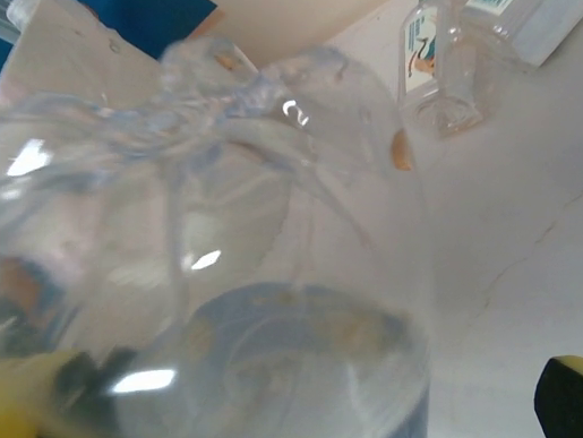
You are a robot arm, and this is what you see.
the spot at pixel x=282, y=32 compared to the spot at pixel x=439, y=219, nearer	the spot at pixel x=439, y=219
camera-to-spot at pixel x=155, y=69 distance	470 millimetres
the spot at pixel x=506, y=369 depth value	270 millimetres
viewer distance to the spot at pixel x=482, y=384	278 millimetres
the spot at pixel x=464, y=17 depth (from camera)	308 millimetres
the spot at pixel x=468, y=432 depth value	275 millimetres
